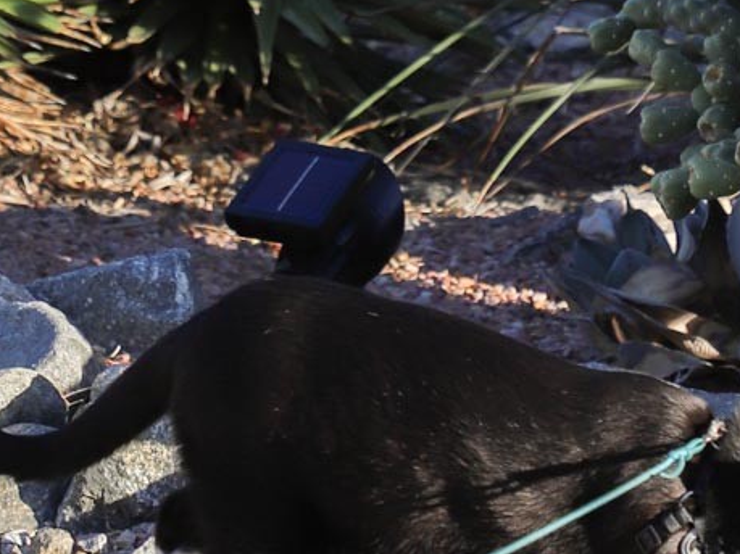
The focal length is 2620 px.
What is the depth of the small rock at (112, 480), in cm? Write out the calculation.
Opposite edges: (57, 525), (176, 451)
Physical size ≈ 22.0 cm
Apparent size = √((176 − 57)² + (525 − 451)²) = 140 px
Depth = focal length × physical size / apparent size = 2620 × 22.0 / 140 = 411.7 cm
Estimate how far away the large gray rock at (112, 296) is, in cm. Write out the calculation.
Opposite edges: (32, 297), (190, 263)
Physical size ≈ 29.3 cm
Apparent size = √((190 − 32)² + (297 − 263)²) = 162 px
Depth = focal length × physical size / apparent size = 2620 × 29.3 / 162 = 473.9 cm
